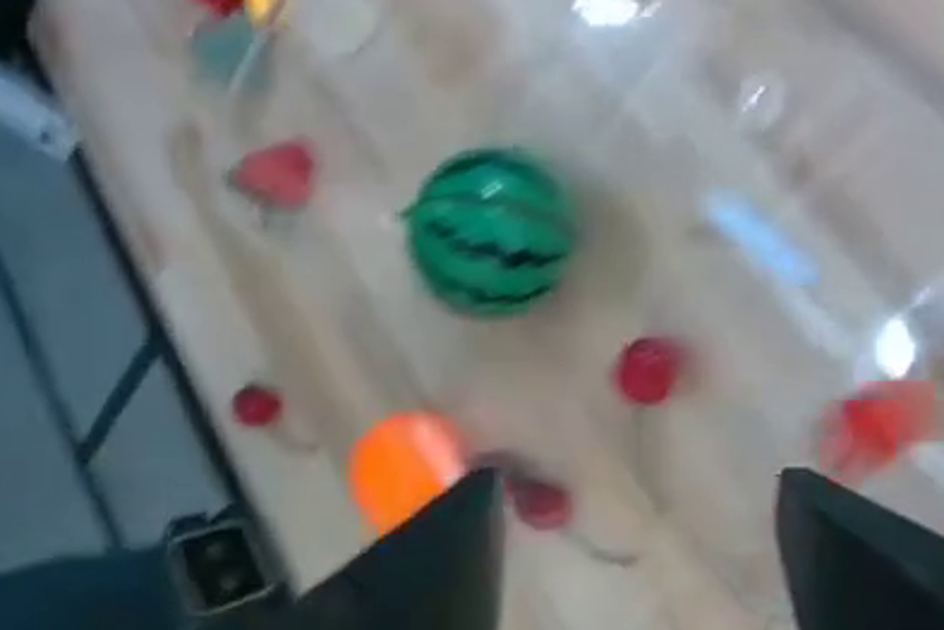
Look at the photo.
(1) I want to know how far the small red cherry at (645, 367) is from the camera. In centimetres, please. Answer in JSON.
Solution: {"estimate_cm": 28.0}
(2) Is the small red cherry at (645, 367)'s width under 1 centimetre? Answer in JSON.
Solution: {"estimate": false}
